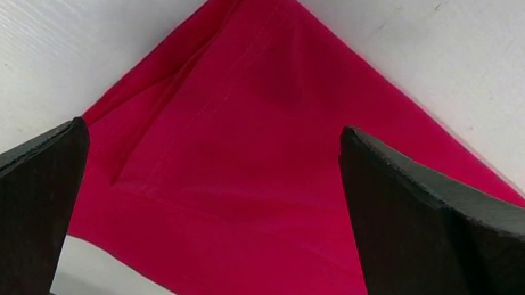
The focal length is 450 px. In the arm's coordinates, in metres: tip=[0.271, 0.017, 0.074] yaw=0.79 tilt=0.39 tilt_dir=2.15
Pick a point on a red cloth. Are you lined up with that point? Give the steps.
Red cloth: at (212, 191)
Where the gripper would land: (206, 55)
Offset right in the image ≈ 0.002 m
Offset up in the image ≈ -0.086 m
Image right, in the arm's axes = (cos(yaw), sin(yaw)) = (cos(0.79), sin(0.79)) = (0.704, 0.710)
Image up, in the arm's axes = (-sin(yaw), cos(yaw)) = (-0.710, 0.704)
Move = offset right * image right + offset up * image up = 0.002 * (0.704, 0.710) + (-0.086) * (-0.710, 0.704) = (0.062, -0.059) m
Goal = tip + move = (0.271, 0.017) + (0.062, -0.059) = (0.333, -0.042) m
Length of the move = sqrt(0.062^2 + (-0.059)^2) = 0.086 m
Lined up (within 0.02 m)? 0.086 >= 0.02, so no
